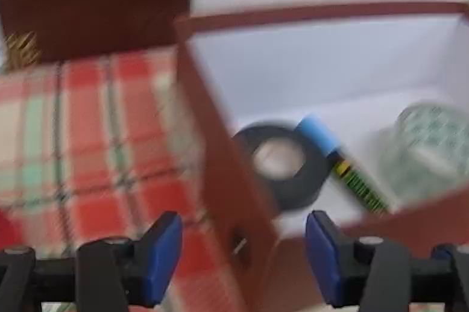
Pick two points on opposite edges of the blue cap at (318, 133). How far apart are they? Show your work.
True size ≈ 3.7 cm
Opposite edges: (302, 119), (336, 150)
Apparent size = √((336 - 302)² + (150 - 119)²) = 46 px
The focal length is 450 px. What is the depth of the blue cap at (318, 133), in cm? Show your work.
Depth = focal length · true size / apparent size = 450 · 3.7 / 46 = 36.2 cm
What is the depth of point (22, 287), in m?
0.07
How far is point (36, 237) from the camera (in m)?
0.28
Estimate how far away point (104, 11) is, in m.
0.44
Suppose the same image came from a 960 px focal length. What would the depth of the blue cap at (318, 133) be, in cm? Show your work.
Depth = focal length · true size / apparent size = 960 · 3.7 / 46 = 77.2 cm
